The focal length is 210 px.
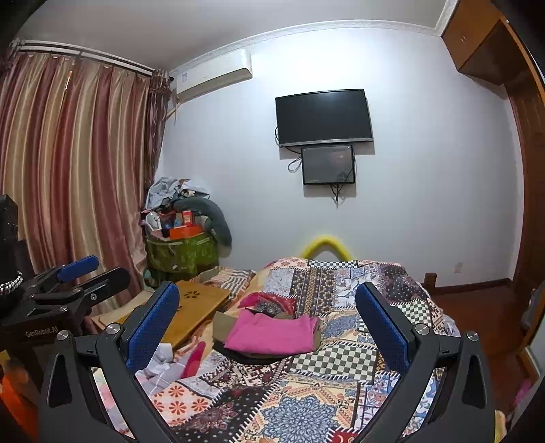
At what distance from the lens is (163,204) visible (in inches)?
75.37

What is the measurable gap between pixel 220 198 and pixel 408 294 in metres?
1.708

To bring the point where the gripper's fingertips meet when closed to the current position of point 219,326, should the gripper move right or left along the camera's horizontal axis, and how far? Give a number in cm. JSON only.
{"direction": "left", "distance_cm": 15.3}

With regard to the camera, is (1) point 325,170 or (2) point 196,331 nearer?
(2) point 196,331

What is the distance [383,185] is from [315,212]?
0.591m

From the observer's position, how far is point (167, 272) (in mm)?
1747

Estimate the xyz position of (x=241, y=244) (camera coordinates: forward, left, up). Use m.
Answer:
(1.947, 0.234, -0.172)

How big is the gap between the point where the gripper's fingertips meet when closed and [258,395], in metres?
0.347

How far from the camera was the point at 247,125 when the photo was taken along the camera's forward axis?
1720 millimetres

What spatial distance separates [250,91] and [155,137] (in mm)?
1123

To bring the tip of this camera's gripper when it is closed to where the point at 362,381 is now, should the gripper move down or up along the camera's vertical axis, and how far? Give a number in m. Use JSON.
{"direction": "down", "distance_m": 0.314}

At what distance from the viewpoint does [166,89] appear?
6.065 feet

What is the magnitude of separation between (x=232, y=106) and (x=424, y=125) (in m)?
1.706

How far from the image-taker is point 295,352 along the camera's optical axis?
461 millimetres

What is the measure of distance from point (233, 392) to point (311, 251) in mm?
1431

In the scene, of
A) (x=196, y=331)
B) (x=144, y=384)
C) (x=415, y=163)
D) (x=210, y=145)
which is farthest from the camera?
(x=210, y=145)

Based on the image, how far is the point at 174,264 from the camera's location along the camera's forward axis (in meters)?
1.683

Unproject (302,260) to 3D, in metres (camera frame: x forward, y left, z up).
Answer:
(1.007, -0.174, -0.168)

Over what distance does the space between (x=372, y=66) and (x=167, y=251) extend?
238.0 centimetres

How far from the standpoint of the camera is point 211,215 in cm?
180.9

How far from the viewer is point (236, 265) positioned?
2013 mm

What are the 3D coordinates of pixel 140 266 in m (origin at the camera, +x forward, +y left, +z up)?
(1.629, 1.137, -0.363)

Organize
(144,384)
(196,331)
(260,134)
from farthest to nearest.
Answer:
(260,134)
(196,331)
(144,384)

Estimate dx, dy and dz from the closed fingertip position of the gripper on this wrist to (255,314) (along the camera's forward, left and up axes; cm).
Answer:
(59.6, 4.2, -28.7)

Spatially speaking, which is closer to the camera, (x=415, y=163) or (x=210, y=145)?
(x=415, y=163)

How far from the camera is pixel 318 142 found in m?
1.480

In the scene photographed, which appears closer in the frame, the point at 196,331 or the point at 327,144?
the point at 196,331
